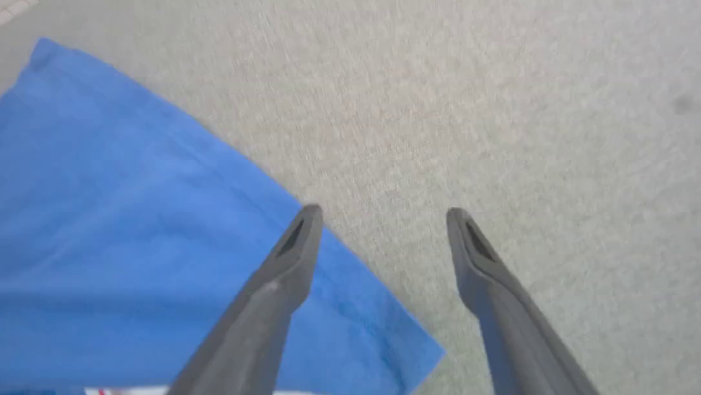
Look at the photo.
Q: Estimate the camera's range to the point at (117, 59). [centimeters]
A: 23
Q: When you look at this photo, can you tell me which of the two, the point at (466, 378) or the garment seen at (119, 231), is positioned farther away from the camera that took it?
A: garment seen at (119, 231)
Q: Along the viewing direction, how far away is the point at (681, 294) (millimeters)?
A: 128
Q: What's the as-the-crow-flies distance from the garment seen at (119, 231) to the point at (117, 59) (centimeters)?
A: 13
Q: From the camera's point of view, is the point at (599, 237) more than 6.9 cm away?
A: yes
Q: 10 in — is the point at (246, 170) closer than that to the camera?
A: yes
